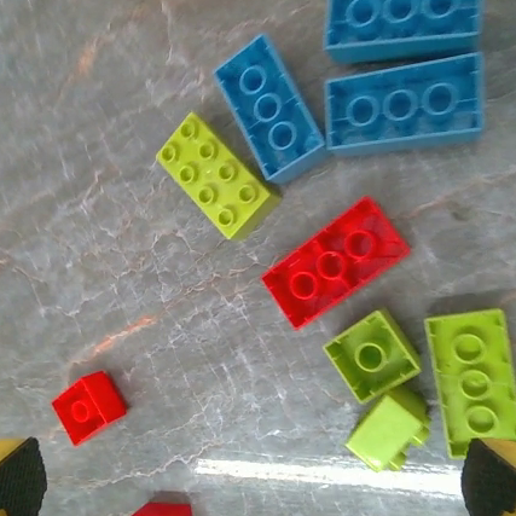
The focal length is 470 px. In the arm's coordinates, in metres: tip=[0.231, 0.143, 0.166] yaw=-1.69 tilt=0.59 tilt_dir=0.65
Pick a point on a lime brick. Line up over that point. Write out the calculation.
Lime brick: pixel (372, 355)
Going straight down, the gripper lands at: (375, 350)
Error right in the image ≈ -0.002 m
Error up in the image ≈ -0.004 m
Image right, in the arm's axes = (cos(yaw), sin(yaw)) = (cos(-1.69), sin(-1.69)) = (-0.119, -0.993)
Image up, in the arm's axes = (-sin(yaw), cos(yaw)) = (0.993, -0.119)
Move = error right × image right + error up × image up = -0.002 × (-0.119, -0.993) + (-0.004) × (0.993, -0.119) = (-0.004, 0.002) m
New position = tip + move = (0.231, 0.143) + (-0.004, 0.002) = (0.227, 0.145) m
Length of the move = √((-0.004)² + 0.002²) = 0.004 m
Lined up already (within 0.02 m)? 0.004 < 0.02, so yes
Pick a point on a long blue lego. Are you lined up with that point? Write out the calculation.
Long blue lego: pixel (367, 27)
Going straight down, the gripper lands at: (375, 350)
Error right in the image ≈ -0.003 m
Error up in the image ≈ 0.143 m
Image right, in the arm's axes = (cos(yaw), sin(yaw)) = (cos(-1.69), sin(-1.69)) = (-0.119, -0.993)
Image up, in the arm's axes = (-sin(yaw), cos(yaw)) = (0.993, -0.119)
Move = error right × image right + error up × image up = -0.003 × (-0.119, -0.993) + 0.143 × (0.993, -0.119) = (0.142, -0.014) m
New position = tip + move = (0.231, 0.143) + (0.142, -0.014) = (0.373, 0.129) m
Length of the move = √(0.142² + (-0.014)²) = 0.143 m
Lined up (within 0.02 m)? 0.143 ≥ 0.02, so no
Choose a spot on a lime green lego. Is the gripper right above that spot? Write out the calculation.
Lime green lego: pixel (227, 192)
Going straight down, the gripper lands at: (375, 350)
Error right in the image ≈ -0.073 m
Error up in the image ≈ 0.075 m
Image right, in the arm's axes = (cos(yaw), sin(yaw)) = (cos(-1.69), sin(-1.69)) = (-0.119, -0.993)
Image up, in the arm's axes = (-sin(yaw), cos(yaw)) = (0.993, -0.119)
Move = error right × image right + error up × image up = -0.073 × (-0.119, -0.993) + 0.075 × (0.993, -0.119) = (0.083, 0.064) m
New position = tip + move = (0.231, 0.143) + (0.083, 0.064) = (0.314, 0.207) m
Length of the move = √(0.083² + 0.064²) = 0.105 m
Lined up (within 0.02 m)? 0.105 ≥ 0.02, so no
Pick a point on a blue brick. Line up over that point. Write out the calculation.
Blue brick: pixel (287, 141)
Going straight down, the gripper lands at: (375, 350)
Error right in the image ≈ -0.044 m
Error up in the image ≈ 0.098 m
Image right, in the arm's axes = (cos(yaw), sin(yaw)) = (cos(-1.69), sin(-1.69)) = (-0.119, -0.993)
Image up, in the arm's axes = (-sin(yaw), cos(yaw)) = (0.993, -0.119)
Move = error right × image right + error up × image up = -0.044 × (-0.119, -0.993) + 0.098 × (0.993, -0.119) = (0.103, 0.032) m
New position = tip + move = (0.231, 0.143) + (0.103, 0.032) = (0.334, 0.175) m
Length of the move = √(0.103² + 0.032²) = 0.108 m
Lined up already (within 0.02 m)? 0.108 ≥ 0.02, so no
